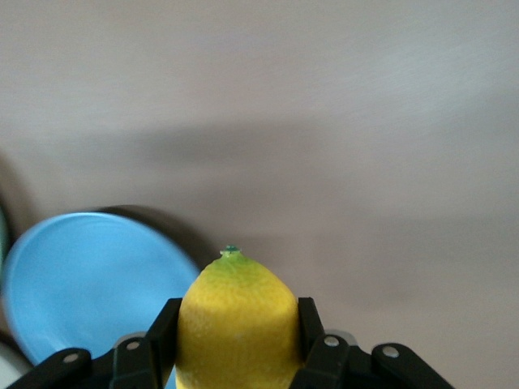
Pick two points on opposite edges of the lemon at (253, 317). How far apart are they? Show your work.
Real span ≈ 5.1 cm
Opposite edges: (179, 317), (298, 317)
Span in pixels = 298 - 179 = 119 px
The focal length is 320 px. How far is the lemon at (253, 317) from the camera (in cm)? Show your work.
Depth = focal length * real span / span in pixels = 320 * 5.1 / 119 = 13.7 cm
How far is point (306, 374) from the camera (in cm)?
8.8
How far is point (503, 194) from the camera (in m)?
0.229
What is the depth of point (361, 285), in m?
0.264
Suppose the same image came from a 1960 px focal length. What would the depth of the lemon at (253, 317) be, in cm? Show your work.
Depth = focal length * real span / span in pixels = 1960 * 5.1 / 119 = 84.0 cm
